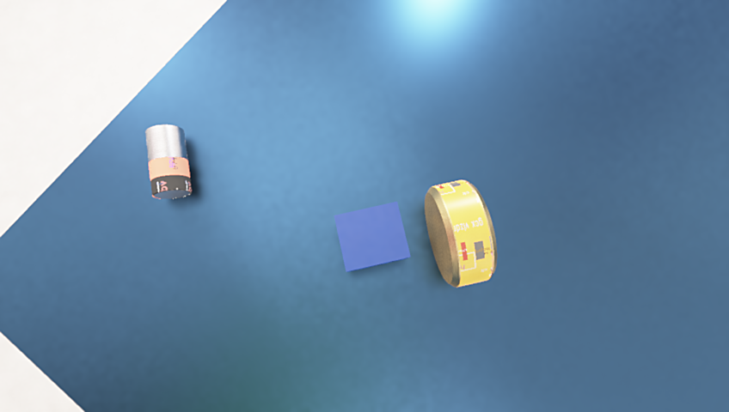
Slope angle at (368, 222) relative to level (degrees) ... 0
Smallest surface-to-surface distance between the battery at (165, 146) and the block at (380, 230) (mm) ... 136
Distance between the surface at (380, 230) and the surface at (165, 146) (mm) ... 205
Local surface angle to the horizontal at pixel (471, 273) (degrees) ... 52
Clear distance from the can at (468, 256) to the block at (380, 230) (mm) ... 26
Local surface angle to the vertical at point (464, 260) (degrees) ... 58
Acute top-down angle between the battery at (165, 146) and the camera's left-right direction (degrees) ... 79
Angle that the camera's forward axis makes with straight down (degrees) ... 9
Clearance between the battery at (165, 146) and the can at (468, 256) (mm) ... 213
